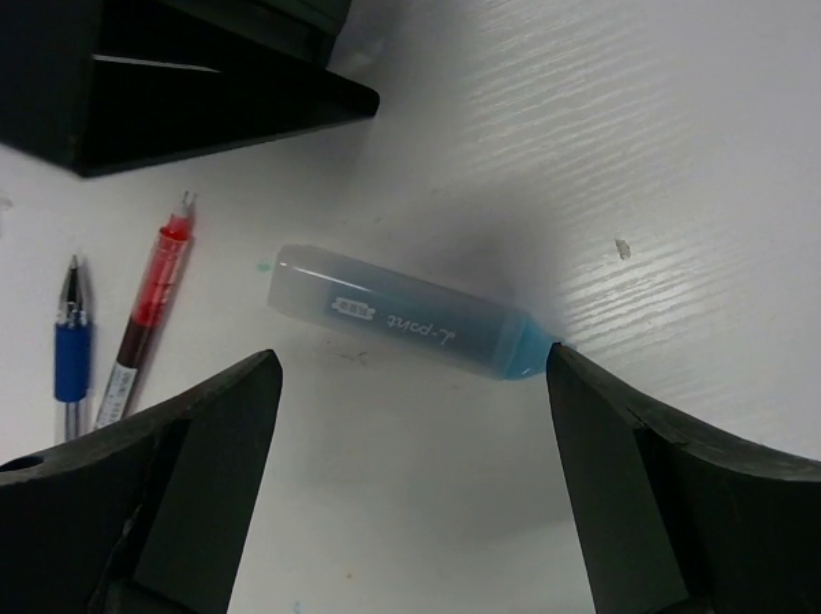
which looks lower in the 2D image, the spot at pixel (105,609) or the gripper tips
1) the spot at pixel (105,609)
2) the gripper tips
1) the spot at pixel (105,609)
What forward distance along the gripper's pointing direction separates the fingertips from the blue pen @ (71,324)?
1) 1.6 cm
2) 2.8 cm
2) 2.8 cm
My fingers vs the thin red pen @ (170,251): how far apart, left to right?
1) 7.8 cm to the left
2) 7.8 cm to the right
1) 7.8 cm to the left
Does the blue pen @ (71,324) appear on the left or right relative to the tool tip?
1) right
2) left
2) left
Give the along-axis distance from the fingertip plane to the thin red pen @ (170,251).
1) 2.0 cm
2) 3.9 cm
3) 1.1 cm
2) 3.9 cm
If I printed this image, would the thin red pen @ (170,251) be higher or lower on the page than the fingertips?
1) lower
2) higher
2) higher
